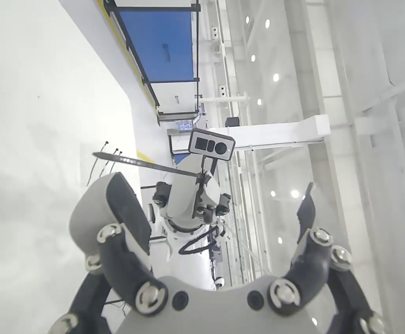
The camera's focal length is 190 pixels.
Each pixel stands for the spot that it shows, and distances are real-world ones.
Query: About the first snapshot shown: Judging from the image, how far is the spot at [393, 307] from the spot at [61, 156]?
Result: Approx. 364 centimeters.
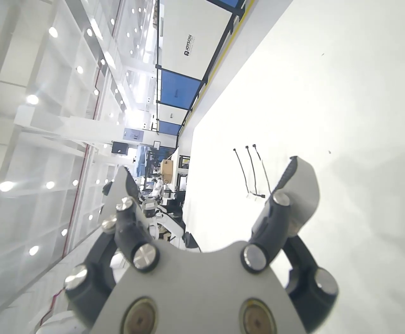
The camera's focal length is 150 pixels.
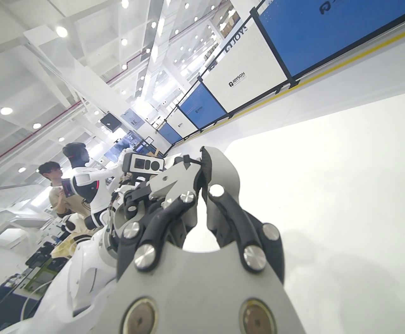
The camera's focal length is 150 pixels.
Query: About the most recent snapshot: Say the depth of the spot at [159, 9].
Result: Approx. 576 centimeters.
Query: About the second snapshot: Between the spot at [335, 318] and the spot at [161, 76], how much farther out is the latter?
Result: Approx. 292 centimeters.
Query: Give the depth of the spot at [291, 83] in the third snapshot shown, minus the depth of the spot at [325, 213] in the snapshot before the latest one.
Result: 197 centimeters.
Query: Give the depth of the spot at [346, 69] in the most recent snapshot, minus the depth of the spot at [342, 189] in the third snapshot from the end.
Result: -83 centimeters.
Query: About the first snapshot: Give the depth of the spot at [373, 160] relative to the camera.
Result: Approx. 221 centimeters.
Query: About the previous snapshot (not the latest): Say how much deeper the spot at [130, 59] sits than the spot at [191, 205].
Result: Approx. 517 centimeters.
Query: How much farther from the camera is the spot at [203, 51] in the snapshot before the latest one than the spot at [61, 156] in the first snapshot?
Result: 215 centimeters.
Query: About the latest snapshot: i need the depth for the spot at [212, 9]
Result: Approx. 639 centimeters.
